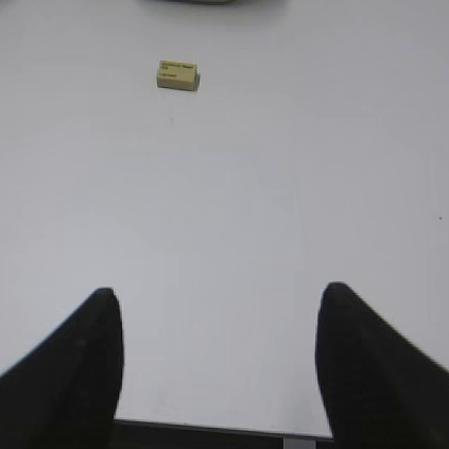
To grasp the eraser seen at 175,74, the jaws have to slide left.
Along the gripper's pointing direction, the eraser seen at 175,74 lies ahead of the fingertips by 34.7 cm.
